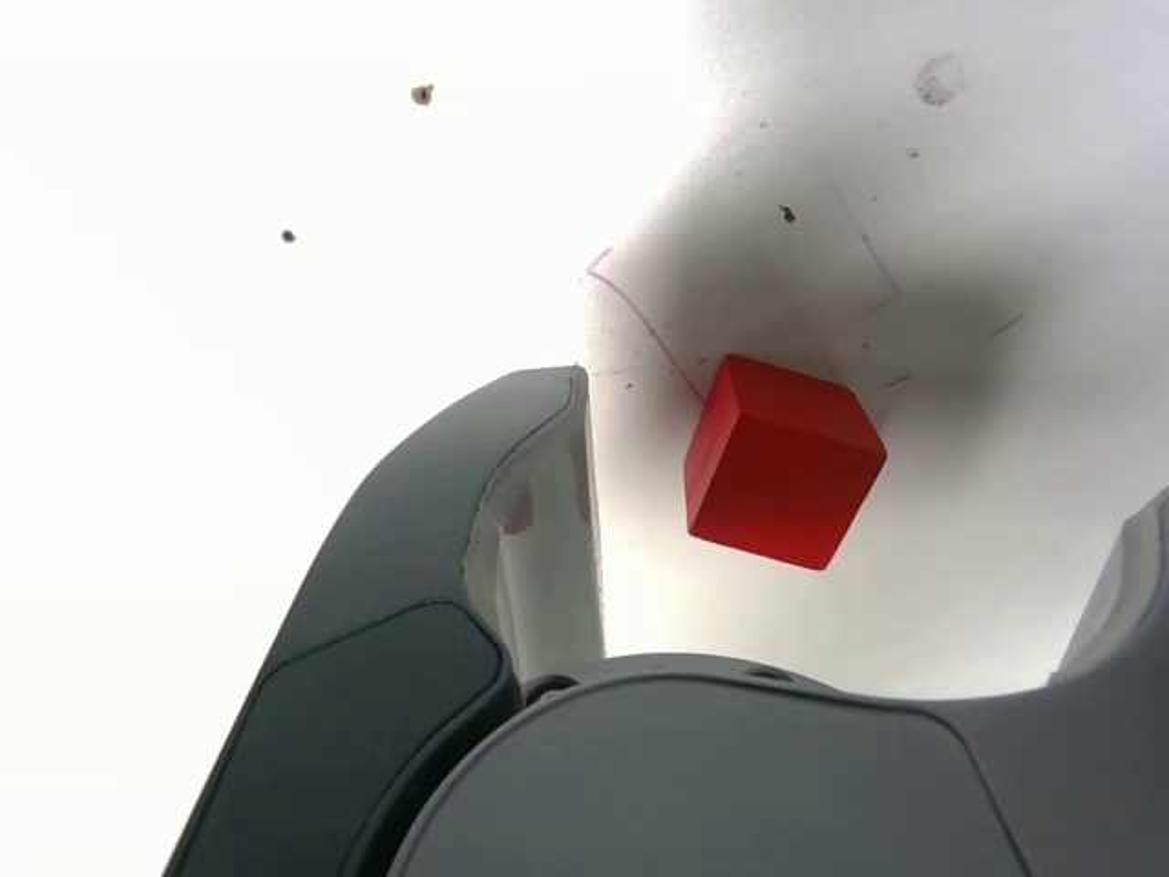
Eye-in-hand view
Does the cube measure less than 4 inches from side to side? -> Yes.
How far does the cube lie from the point of view of this shot? (in inches) -> 7.2
